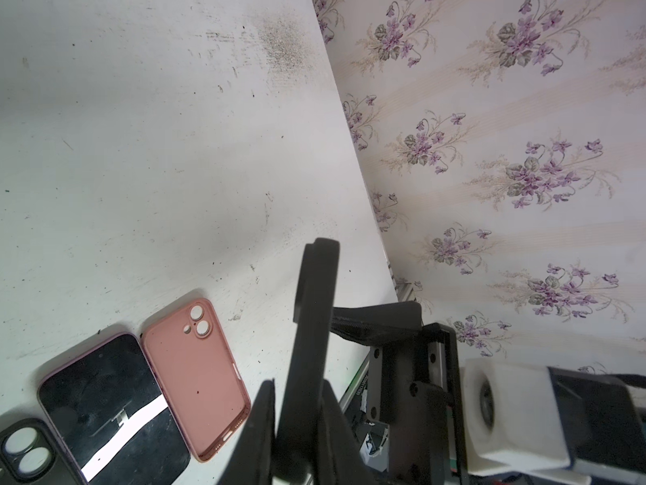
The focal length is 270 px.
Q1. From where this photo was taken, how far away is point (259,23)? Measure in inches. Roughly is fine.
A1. Approx. 16 inches

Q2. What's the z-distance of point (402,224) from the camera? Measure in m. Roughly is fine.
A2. Approx. 0.71 metres

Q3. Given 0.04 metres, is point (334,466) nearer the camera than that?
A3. No

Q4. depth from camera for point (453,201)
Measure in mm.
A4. Approx. 629 millimetres

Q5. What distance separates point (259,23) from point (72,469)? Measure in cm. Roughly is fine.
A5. Approx. 53 centimetres

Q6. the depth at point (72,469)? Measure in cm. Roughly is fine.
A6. Approx. 20 centimetres

